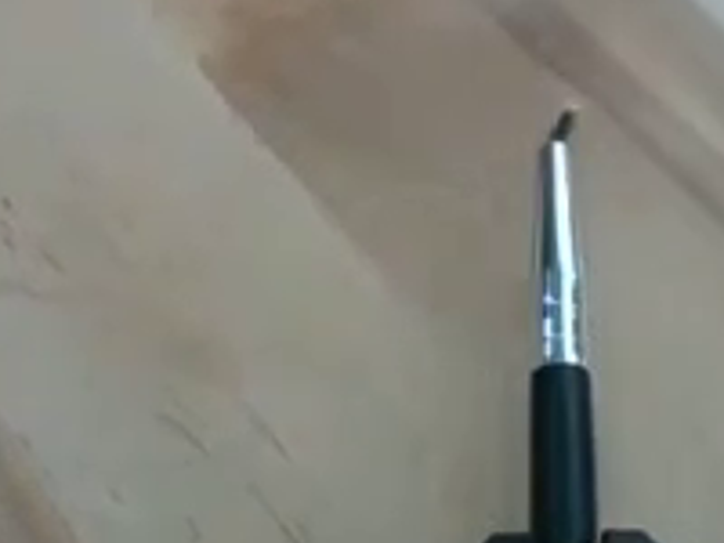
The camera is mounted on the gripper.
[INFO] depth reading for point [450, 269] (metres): 0.14
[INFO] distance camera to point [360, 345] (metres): 0.14
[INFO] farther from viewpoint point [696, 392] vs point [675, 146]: point [675, 146]
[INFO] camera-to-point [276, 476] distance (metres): 0.13
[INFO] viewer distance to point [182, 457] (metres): 0.13
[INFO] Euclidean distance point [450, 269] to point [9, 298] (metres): 0.05
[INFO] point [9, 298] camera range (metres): 0.15
